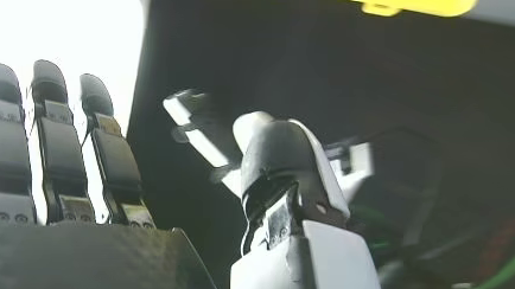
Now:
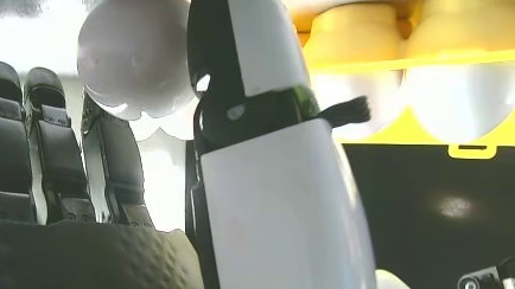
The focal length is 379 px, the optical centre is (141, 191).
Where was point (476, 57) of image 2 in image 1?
out of view
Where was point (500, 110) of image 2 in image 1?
out of view
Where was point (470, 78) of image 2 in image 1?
out of view
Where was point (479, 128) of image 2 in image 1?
out of view
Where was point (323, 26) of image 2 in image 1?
out of view
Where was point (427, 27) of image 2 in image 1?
out of view
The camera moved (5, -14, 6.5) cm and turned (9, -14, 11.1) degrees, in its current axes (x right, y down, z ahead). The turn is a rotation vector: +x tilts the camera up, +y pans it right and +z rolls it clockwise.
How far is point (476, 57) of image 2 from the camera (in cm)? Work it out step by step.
In image 1: out of view, so can't triangulate
Estimated depth ≈ 11.8 cm
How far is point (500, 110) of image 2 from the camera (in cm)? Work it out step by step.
In image 1: out of view, so can't triangulate
Estimated depth ≈ 13.4 cm
